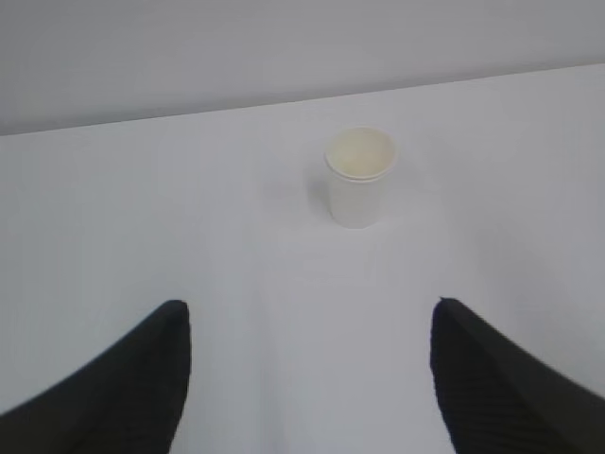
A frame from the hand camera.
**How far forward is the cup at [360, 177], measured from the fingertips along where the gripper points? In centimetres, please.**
~30.3 cm

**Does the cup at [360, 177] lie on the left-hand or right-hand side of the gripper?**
Right

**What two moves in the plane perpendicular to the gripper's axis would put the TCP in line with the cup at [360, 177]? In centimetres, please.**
Right 4.8 cm; down 4.9 cm

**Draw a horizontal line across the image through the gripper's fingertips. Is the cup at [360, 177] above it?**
Yes

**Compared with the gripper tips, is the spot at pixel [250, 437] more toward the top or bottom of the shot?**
Bottom

